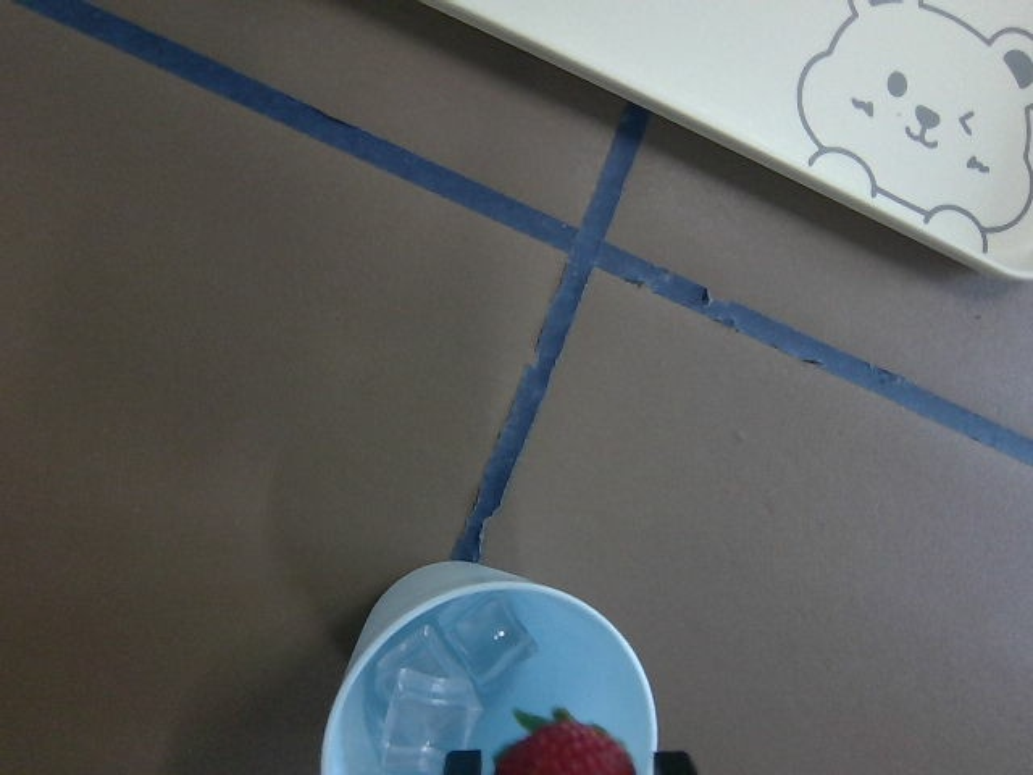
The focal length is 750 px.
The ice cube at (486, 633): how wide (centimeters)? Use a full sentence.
The real width of the ice cube at (486, 633) is roughly 2.2cm.

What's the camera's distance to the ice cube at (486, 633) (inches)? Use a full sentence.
The range from the camera to the ice cube at (486, 633) is 9.5in.

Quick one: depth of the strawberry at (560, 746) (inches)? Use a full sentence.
The camera is separated from the strawberry at (560, 746) by 6.6in.

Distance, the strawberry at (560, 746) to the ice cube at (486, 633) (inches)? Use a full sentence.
The segment joining the strawberry at (560, 746) and the ice cube at (486, 633) has a length of 3.0in.

